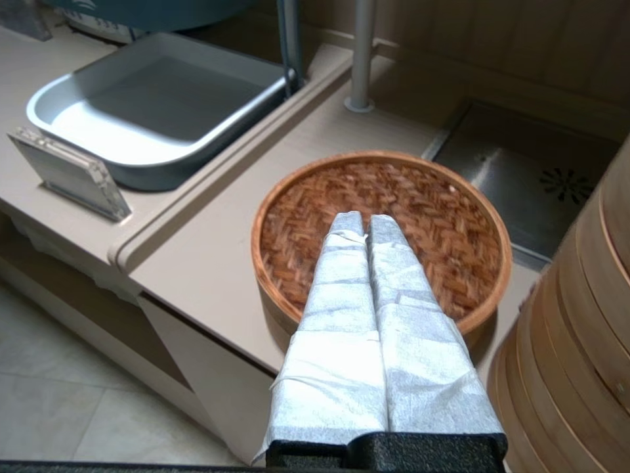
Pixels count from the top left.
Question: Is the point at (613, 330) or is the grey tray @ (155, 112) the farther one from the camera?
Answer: the grey tray @ (155, 112)

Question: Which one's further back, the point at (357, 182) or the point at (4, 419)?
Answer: the point at (4, 419)

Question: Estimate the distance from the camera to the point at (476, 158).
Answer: 67.0 centimetres

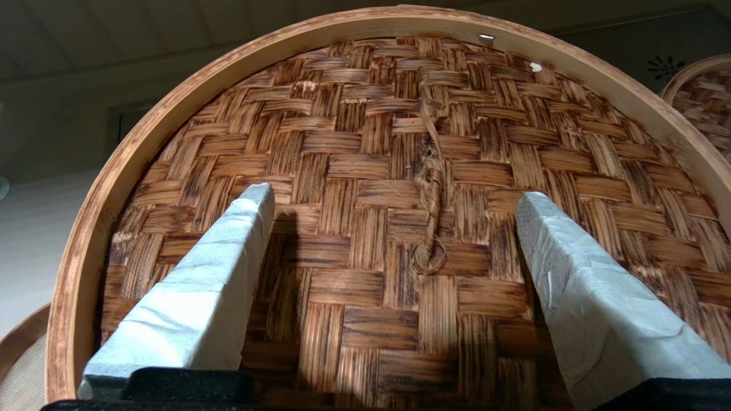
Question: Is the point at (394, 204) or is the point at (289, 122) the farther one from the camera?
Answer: the point at (289, 122)

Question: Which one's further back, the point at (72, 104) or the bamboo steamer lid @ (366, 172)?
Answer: the point at (72, 104)

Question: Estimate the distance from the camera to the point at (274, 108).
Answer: 17.9 centimetres

